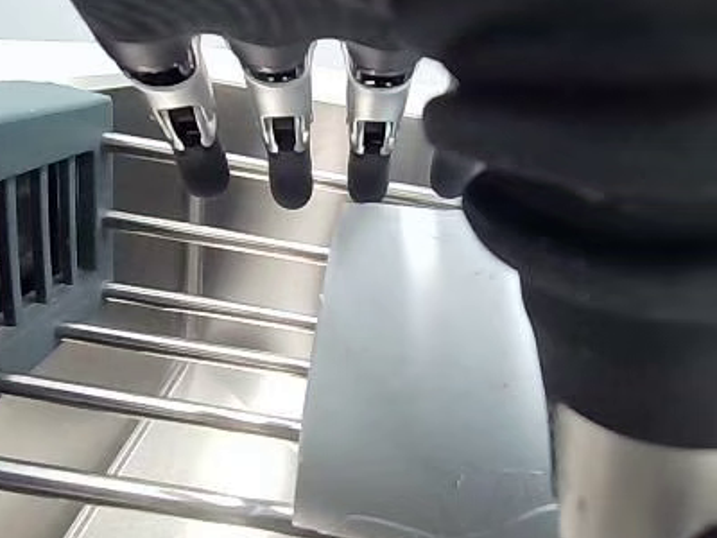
From the camera, the spot at <2, 255> is more distant than the spot at <615, 194> by 4.5 in.
Depth comparison of the spot at <590, 235> and the spot at <296, 424>: the farther is the spot at <296, 424>.
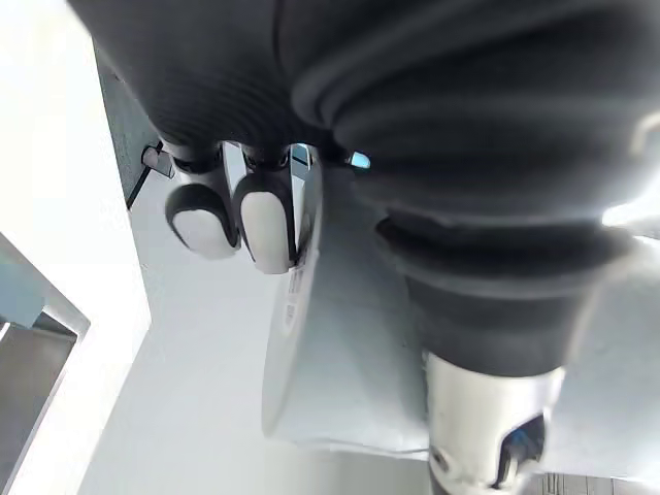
From the camera, the spot at <201, 176> is more distant than the spot at <185, 119> by 1.0 in.
Depth comparison of the spot at <557, 169> and the spot at <258, 200>: the farther is the spot at <258, 200>.
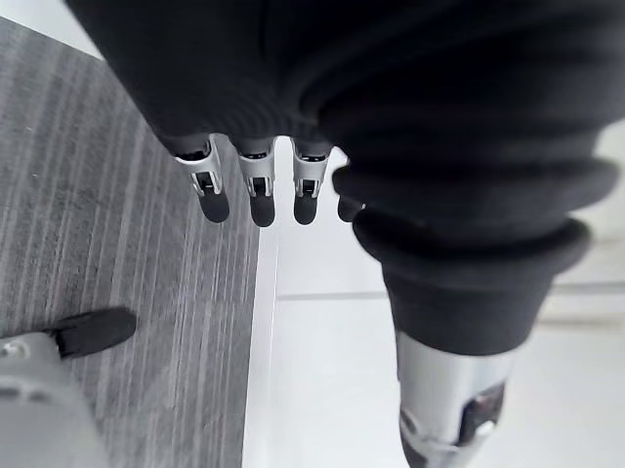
From the camera, the spot at <168, 381> is more distant than the spot at <250, 133> by 16.2 in.
Depth comparison of the spot at <313, 147> and the spot at <386, 244>: the farther is the spot at <313, 147>.
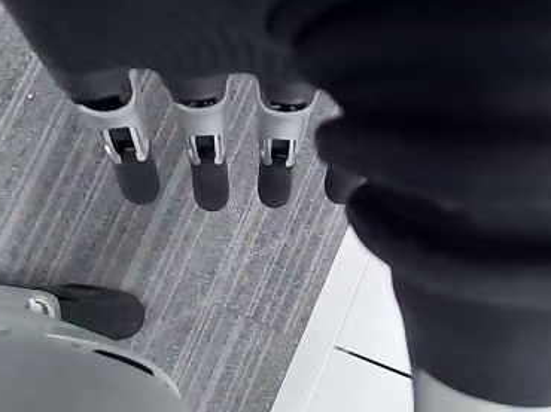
From the camera, the spot at <256, 231> is more distant than the spot at <425, 406> by 18.7 in.
Depth comparison of the spot at <210, 307> and the spot at <210, 60>: the farther is the spot at <210, 307>.
